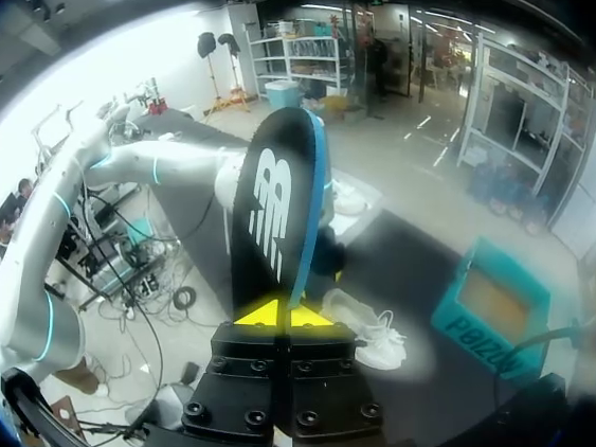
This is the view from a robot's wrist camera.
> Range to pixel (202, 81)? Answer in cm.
The depth is 359.4 centimeters.
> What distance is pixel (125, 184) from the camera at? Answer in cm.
Roughly 257.9 centimeters.
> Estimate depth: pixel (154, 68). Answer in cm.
Roughly 268.7 centimeters.
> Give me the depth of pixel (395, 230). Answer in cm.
The camera is 78.8 centimeters from pixel (395, 230).
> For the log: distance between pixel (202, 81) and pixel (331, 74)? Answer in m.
Around 2.612 meters.
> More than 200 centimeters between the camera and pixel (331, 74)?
Yes
